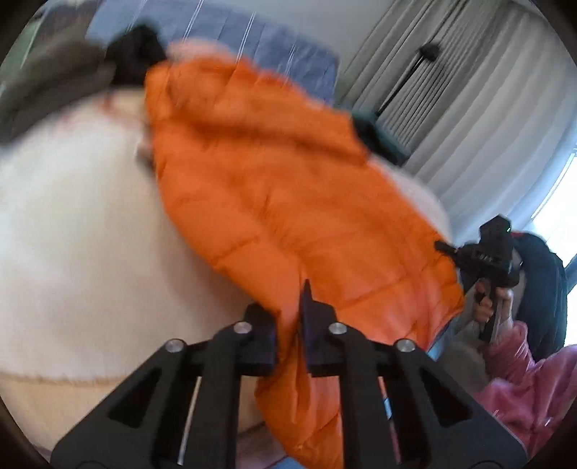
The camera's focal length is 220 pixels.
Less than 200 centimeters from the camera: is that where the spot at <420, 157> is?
yep
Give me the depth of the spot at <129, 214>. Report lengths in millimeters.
146 millimeters
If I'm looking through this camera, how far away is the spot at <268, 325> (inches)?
3.2 inches
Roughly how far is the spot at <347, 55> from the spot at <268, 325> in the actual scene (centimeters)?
188.5 centimeters
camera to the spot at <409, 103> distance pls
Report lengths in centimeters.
108.6 centimeters
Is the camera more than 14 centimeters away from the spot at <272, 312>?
nope
